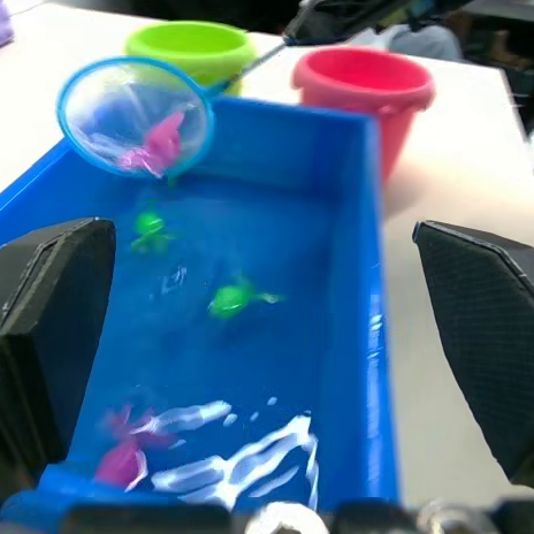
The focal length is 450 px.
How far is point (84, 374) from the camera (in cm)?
7.7
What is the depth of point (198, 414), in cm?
20.1
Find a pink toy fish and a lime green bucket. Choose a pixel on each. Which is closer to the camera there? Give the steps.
Pink toy fish: pixel (158, 153), depth ≈ 24.1 cm
Lime green bucket: pixel (174, 44), depth ≈ 41.3 cm
Comparison: 24.1 < 41.3
Closer to the camera: pink toy fish
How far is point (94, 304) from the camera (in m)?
0.082
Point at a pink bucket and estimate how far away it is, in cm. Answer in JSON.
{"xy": [348, 88], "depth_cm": 30.5}
